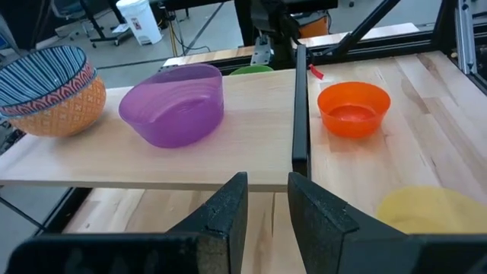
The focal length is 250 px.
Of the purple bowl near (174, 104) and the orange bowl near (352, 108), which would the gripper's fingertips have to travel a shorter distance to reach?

The purple bowl.

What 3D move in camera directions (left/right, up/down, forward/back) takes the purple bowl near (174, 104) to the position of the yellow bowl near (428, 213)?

12.7 inches to the right; 5.5 inches down; 0.6 inches back.

